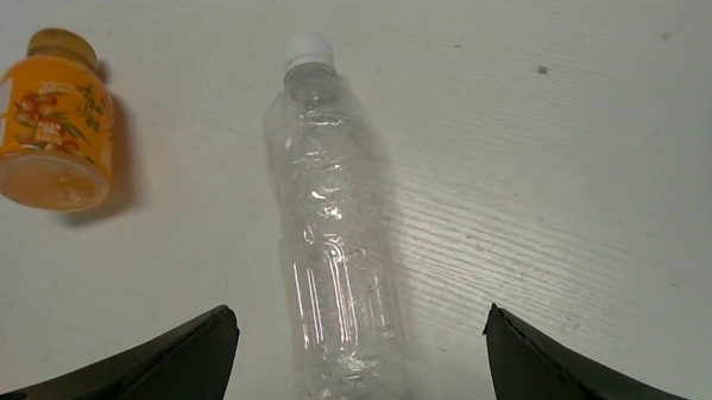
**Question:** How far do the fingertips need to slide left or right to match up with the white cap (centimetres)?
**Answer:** left 4.0

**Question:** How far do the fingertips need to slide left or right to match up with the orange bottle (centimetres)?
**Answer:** left 18.4

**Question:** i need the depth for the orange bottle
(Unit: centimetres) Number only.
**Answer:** 26.8

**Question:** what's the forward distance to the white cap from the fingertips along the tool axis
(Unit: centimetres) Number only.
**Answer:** 20.1

